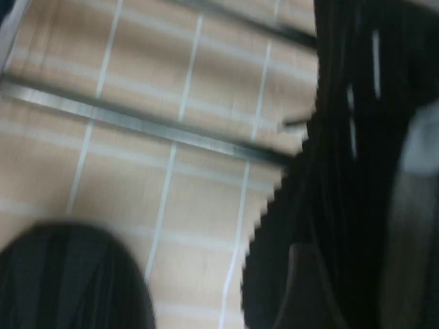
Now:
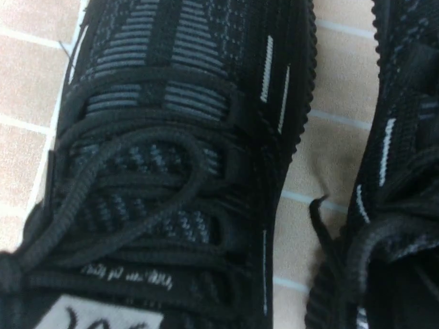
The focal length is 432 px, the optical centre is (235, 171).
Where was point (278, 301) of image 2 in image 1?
out of view
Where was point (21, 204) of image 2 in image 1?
out of view
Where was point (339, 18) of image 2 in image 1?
[173, 294]
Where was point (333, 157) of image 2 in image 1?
out of view
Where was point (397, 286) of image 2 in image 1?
on the gripper
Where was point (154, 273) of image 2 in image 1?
out of view
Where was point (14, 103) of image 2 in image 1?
out of view
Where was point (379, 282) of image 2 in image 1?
on the gripper
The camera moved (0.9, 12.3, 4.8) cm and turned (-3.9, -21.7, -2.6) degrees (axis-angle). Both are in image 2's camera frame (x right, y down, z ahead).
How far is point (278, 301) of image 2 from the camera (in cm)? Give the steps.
Same point in image 1: out of view, so can't triangulate
Estimated depth ≈ 19.9 cm
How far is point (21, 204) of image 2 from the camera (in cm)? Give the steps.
Same point in image 1: out of view, so can't triangulate
Estimated depth ≈ 20.1 cm
